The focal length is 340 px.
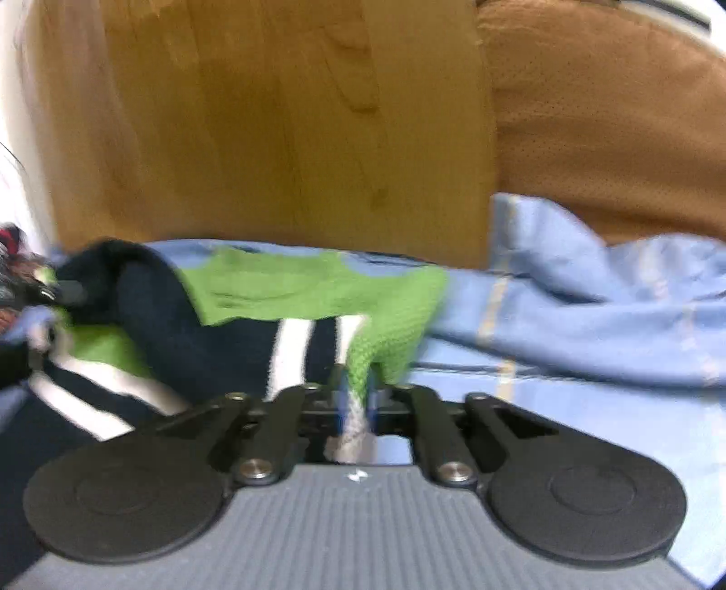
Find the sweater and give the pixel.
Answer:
[290, 290]

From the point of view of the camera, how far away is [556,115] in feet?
0.69

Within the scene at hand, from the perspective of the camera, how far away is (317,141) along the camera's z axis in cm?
30.2

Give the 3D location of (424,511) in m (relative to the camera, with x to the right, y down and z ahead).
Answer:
(0.011, 0.035, 0.047)

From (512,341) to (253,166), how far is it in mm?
310

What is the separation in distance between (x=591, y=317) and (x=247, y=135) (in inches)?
14.20

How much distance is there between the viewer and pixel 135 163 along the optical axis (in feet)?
1.27

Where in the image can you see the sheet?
(566,317)

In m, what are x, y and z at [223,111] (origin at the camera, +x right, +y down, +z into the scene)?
(-0.150, -0.206, 0.310)

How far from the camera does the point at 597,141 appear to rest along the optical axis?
0.21 meters

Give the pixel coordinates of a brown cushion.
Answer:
[613,113]

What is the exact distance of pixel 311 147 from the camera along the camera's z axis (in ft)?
1.01

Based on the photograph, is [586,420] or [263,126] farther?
[263,126]

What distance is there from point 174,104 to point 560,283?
0.45 m

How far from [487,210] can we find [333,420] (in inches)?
9.82

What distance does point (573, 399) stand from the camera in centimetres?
16.2

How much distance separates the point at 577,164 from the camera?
225 mm

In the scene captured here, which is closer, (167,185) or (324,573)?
(324,573)

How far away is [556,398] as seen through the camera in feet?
0.55

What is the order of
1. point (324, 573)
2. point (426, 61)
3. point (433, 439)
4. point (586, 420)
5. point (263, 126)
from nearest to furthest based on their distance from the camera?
1. point (324, 573)
2. point (433, 439)
3. point (586, 420)
4. point (426, 61)
5. point (263, 126)
